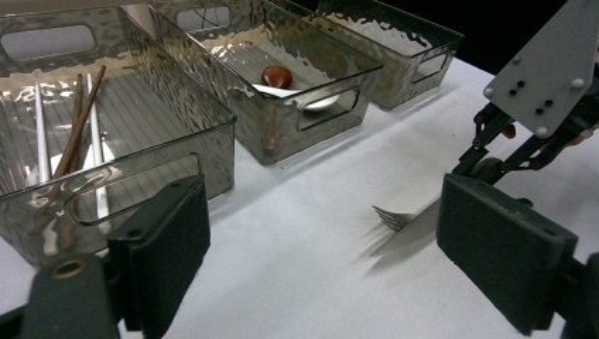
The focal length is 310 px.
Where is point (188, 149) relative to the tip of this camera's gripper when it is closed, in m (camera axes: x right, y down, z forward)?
(-0.086, -0.022, 0.098)

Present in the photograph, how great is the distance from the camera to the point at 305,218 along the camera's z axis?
0.873ft

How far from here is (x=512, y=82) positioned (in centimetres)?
21.1

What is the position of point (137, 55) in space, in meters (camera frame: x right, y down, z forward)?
(-0.193, -0.136, 0.364)

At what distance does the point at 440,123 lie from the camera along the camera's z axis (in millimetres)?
405

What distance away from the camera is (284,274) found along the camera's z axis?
8.94 inches

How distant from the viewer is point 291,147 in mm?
306

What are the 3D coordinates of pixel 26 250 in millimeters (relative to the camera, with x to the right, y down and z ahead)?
(-163, 48, 182)

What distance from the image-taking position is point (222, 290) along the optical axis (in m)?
0.212

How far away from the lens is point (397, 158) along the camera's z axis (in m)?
0.341

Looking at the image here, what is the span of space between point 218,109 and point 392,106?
24.9 centimetres

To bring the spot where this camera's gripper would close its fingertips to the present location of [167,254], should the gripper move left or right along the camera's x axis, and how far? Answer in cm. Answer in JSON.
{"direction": "left", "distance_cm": 3.9}

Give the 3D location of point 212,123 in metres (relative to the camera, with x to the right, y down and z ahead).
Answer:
(-0.075, -0.040, 0.264)

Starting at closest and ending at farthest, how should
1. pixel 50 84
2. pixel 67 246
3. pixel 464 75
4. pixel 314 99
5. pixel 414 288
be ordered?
pixel 67 246, pixel 414 288, pixel 314 99, pixel 50 84, pixel 464 75

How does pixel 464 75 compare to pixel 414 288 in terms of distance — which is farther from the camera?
pixel 464 75

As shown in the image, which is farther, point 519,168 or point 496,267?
point 519,168

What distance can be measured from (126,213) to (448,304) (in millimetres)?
241

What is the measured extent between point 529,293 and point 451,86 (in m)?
0.491

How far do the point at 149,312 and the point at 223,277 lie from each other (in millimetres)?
162

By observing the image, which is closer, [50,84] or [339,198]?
[339,198]

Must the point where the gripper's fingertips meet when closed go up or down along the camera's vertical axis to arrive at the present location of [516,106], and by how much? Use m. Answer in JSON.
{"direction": "up", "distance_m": 0.052}

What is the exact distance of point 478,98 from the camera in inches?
18.56

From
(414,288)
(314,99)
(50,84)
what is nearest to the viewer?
(414,288)

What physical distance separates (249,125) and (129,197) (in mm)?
120

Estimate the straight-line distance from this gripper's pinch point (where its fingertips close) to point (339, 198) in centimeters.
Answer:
17.8

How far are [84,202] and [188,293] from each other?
11.5 centimetres

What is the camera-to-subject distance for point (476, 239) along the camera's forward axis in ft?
0.257
